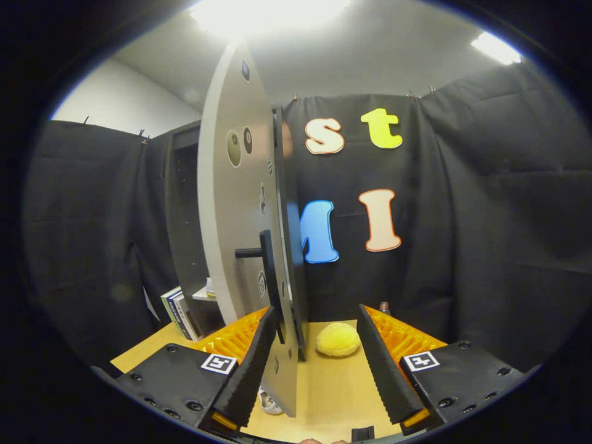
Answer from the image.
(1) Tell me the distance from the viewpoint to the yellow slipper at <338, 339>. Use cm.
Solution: About 58.7 cm.
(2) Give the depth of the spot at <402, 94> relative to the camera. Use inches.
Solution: About 30.7 in.
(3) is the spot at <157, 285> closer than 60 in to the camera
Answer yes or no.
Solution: yes
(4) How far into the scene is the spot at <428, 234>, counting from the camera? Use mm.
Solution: It's about 756 mm away.
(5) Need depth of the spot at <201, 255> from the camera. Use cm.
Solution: The camera is 70.0 cm from the spot at <201, 255>.
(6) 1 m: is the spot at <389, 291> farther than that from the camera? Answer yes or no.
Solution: no
